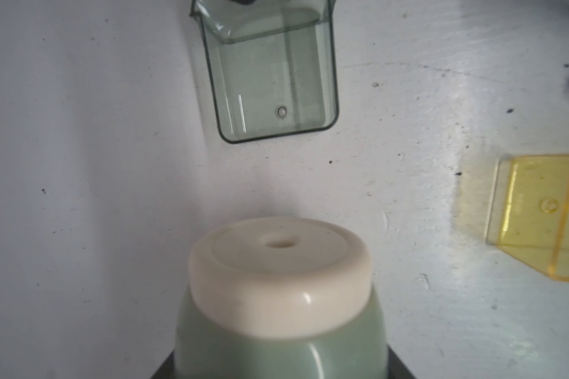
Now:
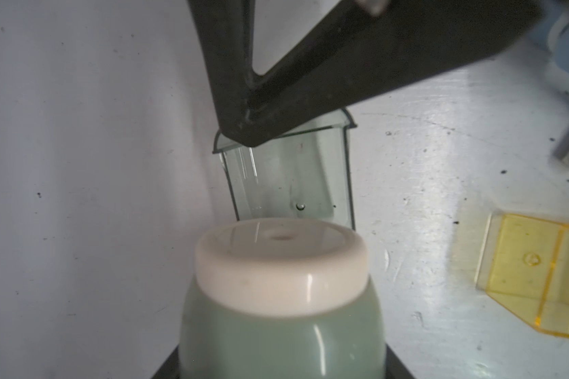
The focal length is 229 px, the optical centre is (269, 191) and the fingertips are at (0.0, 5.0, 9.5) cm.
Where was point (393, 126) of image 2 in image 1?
[380, 76]
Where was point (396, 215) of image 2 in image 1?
[391, 173]
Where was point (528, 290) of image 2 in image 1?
[546, 240]
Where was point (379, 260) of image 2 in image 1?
[377, 223]
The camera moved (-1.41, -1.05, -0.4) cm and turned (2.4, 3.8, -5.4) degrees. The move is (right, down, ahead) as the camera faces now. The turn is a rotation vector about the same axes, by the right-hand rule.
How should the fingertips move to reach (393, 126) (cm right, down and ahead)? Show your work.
In image 1: (380, 76)
Lens distortion: small
Without the rotation = (380, 76) rotated by (-2.4, -3.8, 5.4) degrees = (369, 101)
Disparity in y = 101 - 126 = -25 px
Pixels from centre = 101 - 191 = -90 px
Depth = (focal length * move down - pixels from centre * move ahead) / disparity = (229 * (-1.05) - (-90) * (-0.4)) / (-25) = (-240.45 - 36) / (-25) = -276.45 / (-25) = 11.1 cm
Right of the camera = (x - centre x) * depth / focal length = (393 - 269) * 11.1 / 229 = 6.0 cm
Down from the camera = (y - centre y) * depth / focal length = (126 - 191) * 11.1 / 229 = -3.2 cm
Offset = (right, down, depth) - fingertips = (6.0, -3.2, 11.1) - (0.0, 5.0, 9.5) = (6.0, -8.2, 1.6) cm
Between the fingers? no
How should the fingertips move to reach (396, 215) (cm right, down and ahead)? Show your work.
In image 1: (391, 173)
Lens distortion: small
Without the rotation = (391, 173) rotated by (-2.4, -3.8, 5.4) degrees = (373, 194)
Disparity in x = 373 - 396 = -23 px
Pixels from centre = 373 - 269 = 104 px
Depth = (focal length * move right - pixels from centre * move ahead) / disparity = (229 * (-1.41) - 104 * (-0.4)) / (-23) = (-322.89 - (-41.6)) / (-23) = -281.29 / (-23) = 12.2 cm
Right of the camera ≈ 6.7 cm
Down from the camera ≈ 1.1 cm
Offset = (right, down, depth) - fingertips = (6.7, 1.1, 12.2) - (0.0, 5.0, 9.5) = (6.7, -3.9, 2.7) cm
Between the fingers? no
